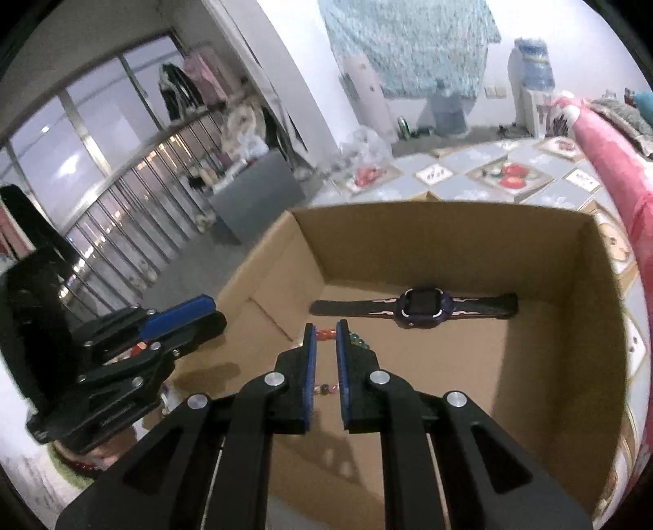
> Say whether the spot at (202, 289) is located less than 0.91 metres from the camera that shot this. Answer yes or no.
No
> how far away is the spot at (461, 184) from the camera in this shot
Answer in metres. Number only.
0.36
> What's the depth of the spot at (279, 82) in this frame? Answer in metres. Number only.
1.42
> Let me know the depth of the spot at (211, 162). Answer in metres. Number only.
2.37
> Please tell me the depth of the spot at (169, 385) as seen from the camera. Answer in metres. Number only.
0.16
